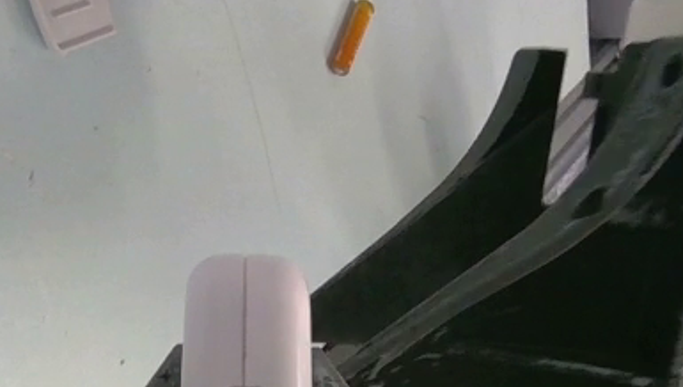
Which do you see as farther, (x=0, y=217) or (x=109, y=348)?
(x=109, y=348)

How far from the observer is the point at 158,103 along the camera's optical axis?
1.076ft

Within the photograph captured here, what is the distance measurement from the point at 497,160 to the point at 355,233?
0.21 meters

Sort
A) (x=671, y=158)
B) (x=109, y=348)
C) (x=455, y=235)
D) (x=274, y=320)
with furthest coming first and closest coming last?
(x=109, y=348) > (x=455, y=235) > (x=671, y=158) > (x=274, y=320)

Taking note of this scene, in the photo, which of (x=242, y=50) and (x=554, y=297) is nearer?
(x=554, y=297)

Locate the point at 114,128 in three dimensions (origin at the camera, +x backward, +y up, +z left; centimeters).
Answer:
(-31.0, 2.7, 9.4)

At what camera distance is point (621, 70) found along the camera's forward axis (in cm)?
22.9

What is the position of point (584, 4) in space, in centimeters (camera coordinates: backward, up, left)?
(-71.1, 16.3, -21.0)

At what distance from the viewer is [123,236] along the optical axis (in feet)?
1.04

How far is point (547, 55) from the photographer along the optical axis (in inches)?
9.97

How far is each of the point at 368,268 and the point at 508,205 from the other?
0.05 m

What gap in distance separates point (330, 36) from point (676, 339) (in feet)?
0.93

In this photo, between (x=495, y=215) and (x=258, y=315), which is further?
(x=495, y=215)

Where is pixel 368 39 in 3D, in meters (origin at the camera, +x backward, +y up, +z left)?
(-0.450, 0.087, -0.014)

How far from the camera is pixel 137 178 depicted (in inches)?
12.66

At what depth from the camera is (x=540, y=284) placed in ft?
0.60

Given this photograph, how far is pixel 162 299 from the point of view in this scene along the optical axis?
1.111 ft

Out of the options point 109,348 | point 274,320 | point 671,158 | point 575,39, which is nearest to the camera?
point 274,320

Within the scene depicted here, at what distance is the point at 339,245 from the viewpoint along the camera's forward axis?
0.45 metres

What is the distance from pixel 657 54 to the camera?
185mm

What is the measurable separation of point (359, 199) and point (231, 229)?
108mm

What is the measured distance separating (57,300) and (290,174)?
15.0cm

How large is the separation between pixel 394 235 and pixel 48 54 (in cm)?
14.6
